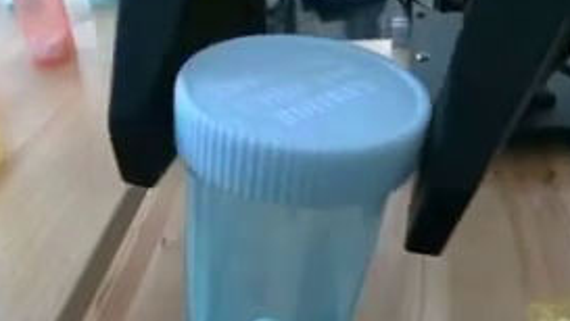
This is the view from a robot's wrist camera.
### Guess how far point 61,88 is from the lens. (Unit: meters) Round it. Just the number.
0.29

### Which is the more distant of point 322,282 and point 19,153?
point 19,153

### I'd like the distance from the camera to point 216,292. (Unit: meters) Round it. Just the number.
0.08

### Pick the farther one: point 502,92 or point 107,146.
point 107,146

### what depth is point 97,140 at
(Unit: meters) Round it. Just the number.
0.25

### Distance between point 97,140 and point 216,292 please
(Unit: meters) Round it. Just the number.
0.18

